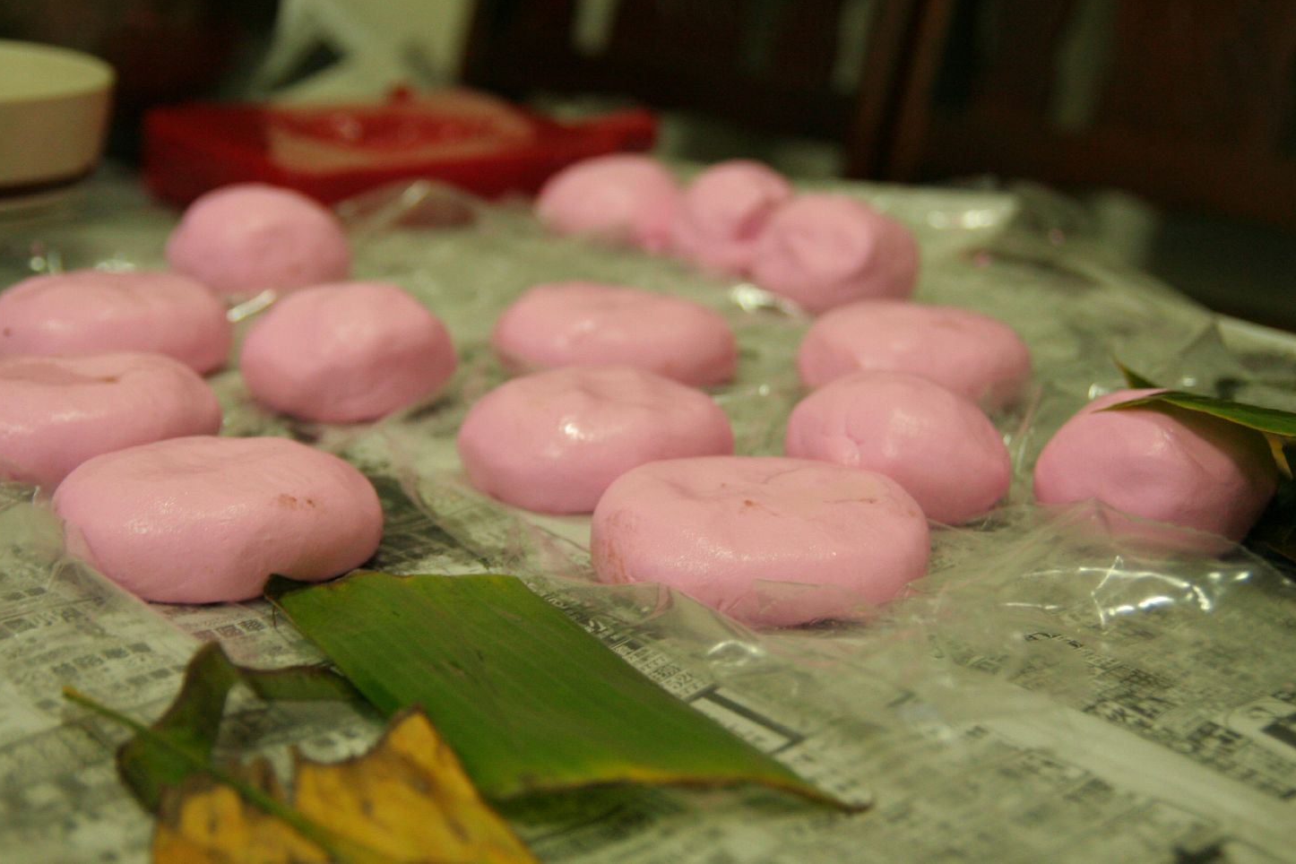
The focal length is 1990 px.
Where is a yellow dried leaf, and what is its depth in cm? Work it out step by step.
Position in the image: (342, 811)
Edges: (156, 828), (483, 802)
Span in the image = sqrt((483 - 156)^2 + (828 - 802)^2) = 328 px
True span ≈ 5.2 cm
Distance = focal length * true span / span in the image = 1990 * 5.2 / 328 = 31.5 cm
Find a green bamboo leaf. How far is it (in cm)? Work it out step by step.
Position in the image: (519, 684)
Edges: (270, 584), (842, 804)
Span in the image = sqrt((842 - 270)^2 + (804 - 584)^2) = 613 px
True span ≈ 10.8 cm
Distance = focal length * true span / span in the image = 1990 * 10.8 / 613 = 35.1 cm
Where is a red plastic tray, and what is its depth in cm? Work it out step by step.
Position in the image: (375, 142)
Edges: (143, 151), (655, 138)
Span in the image = sqrt((655 - 143)^2 + (151 - 138)^2) = 512 px
True span ≈ 17.5 cm
Distance = focal length * true span / span in the image = 1990 * 17.5 / 512 = 68.0 cm
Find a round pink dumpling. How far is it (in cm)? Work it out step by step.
Position in the image: (762, 534)
Edges: (592, 522), (928, 546)
Span in the image = sqrt((928 - 592)^2 + (546 - 522)^2) = 337 px
True span ≈ 6.5 cm
Distance = focal length * true span / span in the image = 1990 * 6.5 / 337 = 38.4 cm
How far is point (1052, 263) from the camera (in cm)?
62.2
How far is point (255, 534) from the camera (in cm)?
38.1
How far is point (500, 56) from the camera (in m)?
0.889
